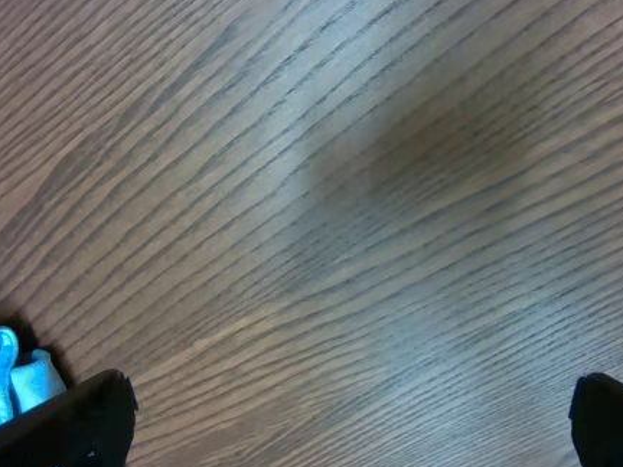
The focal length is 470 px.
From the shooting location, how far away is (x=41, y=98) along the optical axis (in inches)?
9.36

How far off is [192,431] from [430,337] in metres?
0.16

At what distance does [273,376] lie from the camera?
0.884 ft

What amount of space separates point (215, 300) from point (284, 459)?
11.1 centimetres

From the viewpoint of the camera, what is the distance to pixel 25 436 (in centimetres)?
7.0

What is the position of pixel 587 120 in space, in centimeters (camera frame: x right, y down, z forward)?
(12.2, -5.0, 19.6)

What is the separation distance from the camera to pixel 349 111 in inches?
8.40

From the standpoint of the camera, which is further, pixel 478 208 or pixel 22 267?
pixel 22 267

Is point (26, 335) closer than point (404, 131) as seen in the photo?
No

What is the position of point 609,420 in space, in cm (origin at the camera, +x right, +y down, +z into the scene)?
(5.2, 3.3, 7.8)

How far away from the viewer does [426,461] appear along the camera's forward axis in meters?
0.27

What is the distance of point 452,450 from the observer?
0.871 ft

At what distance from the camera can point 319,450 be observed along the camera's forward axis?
281 millimetres

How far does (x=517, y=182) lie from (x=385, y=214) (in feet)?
0.21

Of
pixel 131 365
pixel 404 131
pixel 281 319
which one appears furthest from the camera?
pixel 131 365

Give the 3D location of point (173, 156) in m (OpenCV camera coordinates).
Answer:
(-0.067, -0.038, 0.236)

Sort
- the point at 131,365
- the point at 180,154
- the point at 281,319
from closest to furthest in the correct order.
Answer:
1. the point at 180,154
2. the point at 281,319
3. the point at 131,365

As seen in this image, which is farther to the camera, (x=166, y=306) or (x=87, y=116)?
(x=166, y=306)

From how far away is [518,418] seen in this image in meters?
0.25

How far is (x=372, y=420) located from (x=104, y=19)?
0.25 metres

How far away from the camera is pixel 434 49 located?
0.650 feet

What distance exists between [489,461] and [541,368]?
6.9 centimetres

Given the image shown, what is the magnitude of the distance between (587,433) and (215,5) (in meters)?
0.21
